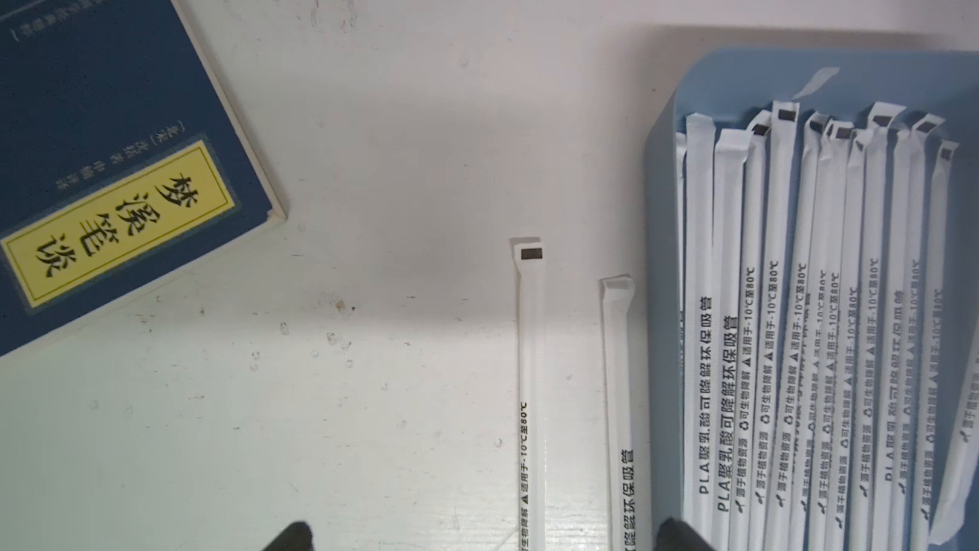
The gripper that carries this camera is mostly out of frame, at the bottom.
Question: Would the hand remain short of the navy notebook located at (80, 162) following a 30 cm forward move along its axis? True or false?
Answer: False.

Question: Relative to my fingertips, how far to the side is the navy notebook located at (80, 162) in centimeters? Use signs: + is left.
Answer: 17.7

Question: Based on the wrist camera, what up or down move of the end effector aligns it with the navy notebook located at (80, 162) in centimeters? Positive means up.
Answer: 6.4

